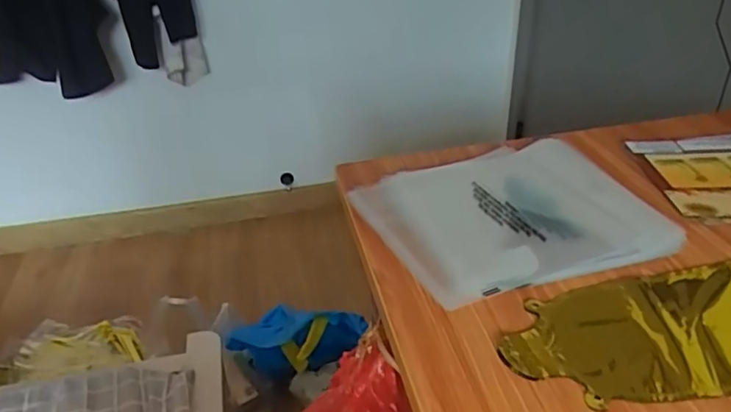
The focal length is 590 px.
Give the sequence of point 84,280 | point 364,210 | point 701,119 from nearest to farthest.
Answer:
point 364,210
point 701,119
point 84,280

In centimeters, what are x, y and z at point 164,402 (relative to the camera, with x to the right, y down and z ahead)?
(-26.8, 26.1, 78.0)

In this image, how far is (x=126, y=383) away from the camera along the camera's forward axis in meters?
0.82

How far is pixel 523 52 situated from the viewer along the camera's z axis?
1692 mm

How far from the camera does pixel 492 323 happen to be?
44.1 centimetres

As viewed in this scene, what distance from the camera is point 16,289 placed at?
175.2cm

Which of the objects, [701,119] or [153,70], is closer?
[701,119]

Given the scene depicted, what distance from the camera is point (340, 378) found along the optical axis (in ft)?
2.05

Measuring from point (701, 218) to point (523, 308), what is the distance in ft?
0.71

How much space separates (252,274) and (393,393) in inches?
48.97

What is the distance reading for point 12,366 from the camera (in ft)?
4.46

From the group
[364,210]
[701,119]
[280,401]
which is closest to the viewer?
[364,210]

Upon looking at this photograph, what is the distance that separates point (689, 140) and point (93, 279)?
1644mm

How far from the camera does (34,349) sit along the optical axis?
139.5cm

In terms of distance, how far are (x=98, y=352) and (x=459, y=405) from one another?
4.092ft

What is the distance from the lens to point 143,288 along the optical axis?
177.5 centimetres

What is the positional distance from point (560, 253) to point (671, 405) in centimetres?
15.2

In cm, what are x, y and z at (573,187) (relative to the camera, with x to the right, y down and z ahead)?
(20.0, -1.7, 56.3)

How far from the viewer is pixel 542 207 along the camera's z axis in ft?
1.89

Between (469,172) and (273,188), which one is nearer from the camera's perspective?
(469,172)

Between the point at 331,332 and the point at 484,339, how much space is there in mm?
841

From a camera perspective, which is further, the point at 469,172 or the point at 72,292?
the point at 72,292

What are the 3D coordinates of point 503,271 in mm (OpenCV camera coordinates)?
(111, 53, 470)
